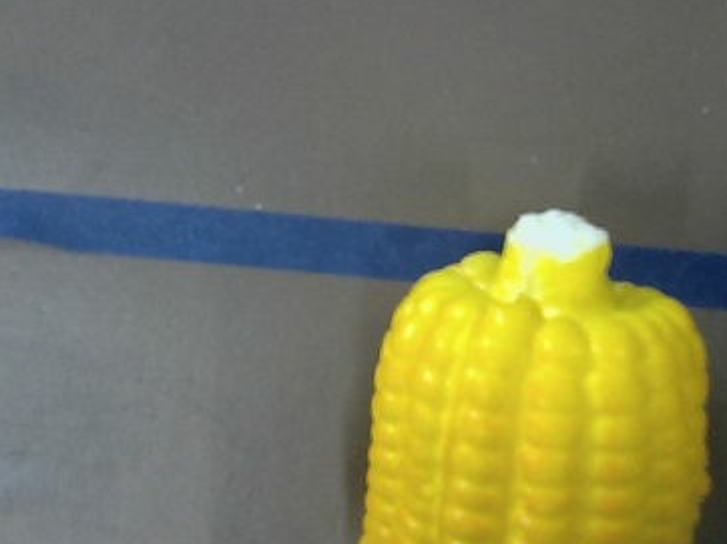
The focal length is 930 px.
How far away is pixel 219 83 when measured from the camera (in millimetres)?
159

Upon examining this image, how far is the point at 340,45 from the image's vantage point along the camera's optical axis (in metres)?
0.156

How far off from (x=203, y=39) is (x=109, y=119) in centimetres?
2.1

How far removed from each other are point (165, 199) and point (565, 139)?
6.9 cm

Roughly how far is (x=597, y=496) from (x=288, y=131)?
0.260ft

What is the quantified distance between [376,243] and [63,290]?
56 millimetres

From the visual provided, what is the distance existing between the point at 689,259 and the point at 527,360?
0.054 m

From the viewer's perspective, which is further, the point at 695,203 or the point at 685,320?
the point at 695,203

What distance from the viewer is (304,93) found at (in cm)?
15.8

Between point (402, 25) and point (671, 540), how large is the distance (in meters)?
0.091

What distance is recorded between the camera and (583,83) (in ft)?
0.505

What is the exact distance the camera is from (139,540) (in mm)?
176

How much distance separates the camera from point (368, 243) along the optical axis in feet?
0.532

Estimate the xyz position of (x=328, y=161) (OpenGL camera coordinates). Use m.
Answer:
(-0.006, 0.019, -0.160)

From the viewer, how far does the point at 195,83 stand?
0.159 m

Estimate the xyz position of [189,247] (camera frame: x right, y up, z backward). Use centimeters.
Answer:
(-3.0, 0.4, -16.5)

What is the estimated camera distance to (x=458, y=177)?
15.9 cm

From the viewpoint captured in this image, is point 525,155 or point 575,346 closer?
point 575,346

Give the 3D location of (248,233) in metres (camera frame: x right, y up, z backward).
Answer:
(-0.020, 0.007, -0.163)

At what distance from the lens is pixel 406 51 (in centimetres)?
15.5
